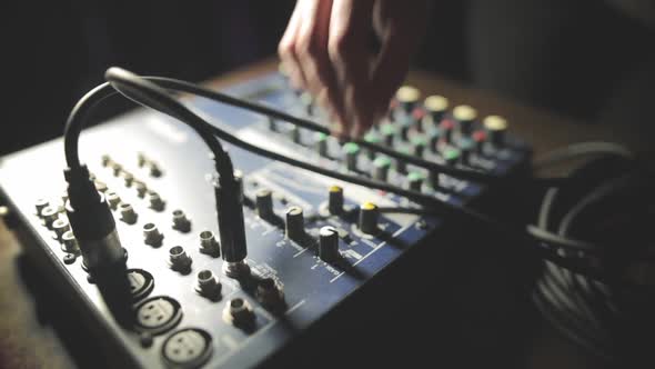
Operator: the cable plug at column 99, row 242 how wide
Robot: About 0.9 in
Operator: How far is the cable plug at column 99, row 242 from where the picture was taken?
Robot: About 14.3 in
